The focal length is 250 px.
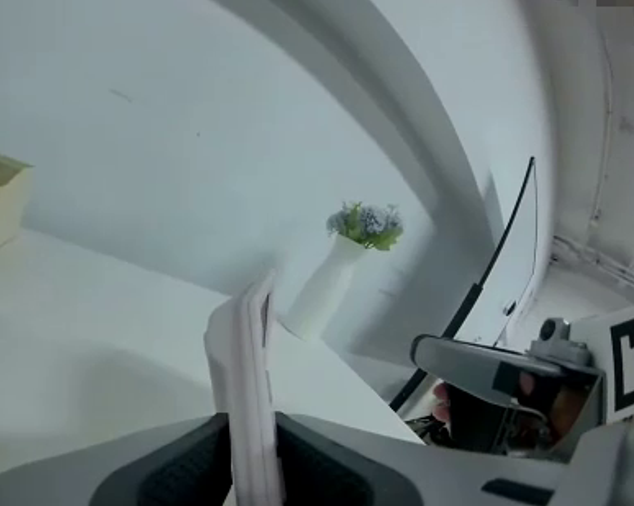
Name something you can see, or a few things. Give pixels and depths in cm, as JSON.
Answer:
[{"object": "calculator", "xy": [246, 393], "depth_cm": 8.4}]

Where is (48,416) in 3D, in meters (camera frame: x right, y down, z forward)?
(-0.170, 0.106, 0.077)

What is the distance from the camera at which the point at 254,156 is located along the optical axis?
1.802 ft

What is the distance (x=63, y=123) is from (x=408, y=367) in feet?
6.403

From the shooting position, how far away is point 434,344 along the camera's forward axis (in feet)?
0.575

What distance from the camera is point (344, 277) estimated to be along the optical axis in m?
0.537

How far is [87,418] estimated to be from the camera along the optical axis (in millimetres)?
99

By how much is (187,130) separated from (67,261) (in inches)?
13.72

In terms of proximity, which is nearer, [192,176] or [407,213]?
[192,176]

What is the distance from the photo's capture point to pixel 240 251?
59.8 cm

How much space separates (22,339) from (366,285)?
948 mm

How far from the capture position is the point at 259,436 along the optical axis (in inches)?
2.82

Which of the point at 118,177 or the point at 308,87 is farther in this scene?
the point at 308,87

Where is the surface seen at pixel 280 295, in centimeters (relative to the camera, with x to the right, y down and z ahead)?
(-10.4, 12.6, 72.1)

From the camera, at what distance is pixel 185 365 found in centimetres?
22.3

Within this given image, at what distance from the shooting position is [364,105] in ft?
2.267

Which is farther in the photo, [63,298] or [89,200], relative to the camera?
[89,200]

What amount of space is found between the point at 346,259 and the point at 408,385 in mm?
609
